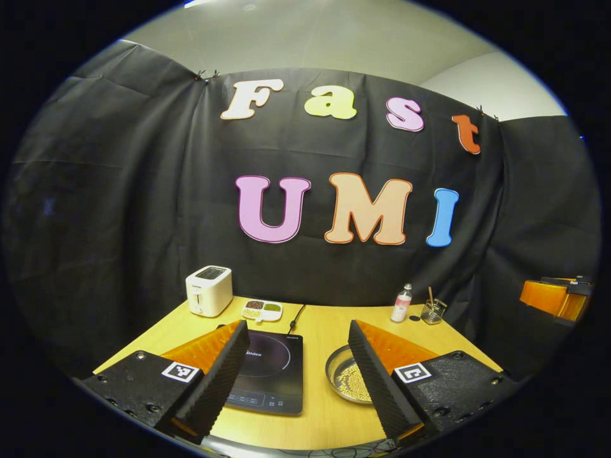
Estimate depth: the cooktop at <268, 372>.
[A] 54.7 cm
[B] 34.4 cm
[B]
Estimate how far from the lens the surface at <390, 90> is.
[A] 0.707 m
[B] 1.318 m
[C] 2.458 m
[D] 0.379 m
[A]
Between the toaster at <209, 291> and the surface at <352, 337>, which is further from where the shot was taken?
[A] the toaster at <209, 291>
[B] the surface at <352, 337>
[A]
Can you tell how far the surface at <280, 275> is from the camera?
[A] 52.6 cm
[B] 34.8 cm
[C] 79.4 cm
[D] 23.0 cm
[C]
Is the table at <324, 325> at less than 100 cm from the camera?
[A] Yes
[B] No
[A]
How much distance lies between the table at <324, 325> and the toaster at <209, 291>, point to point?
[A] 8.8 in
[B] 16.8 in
[B]
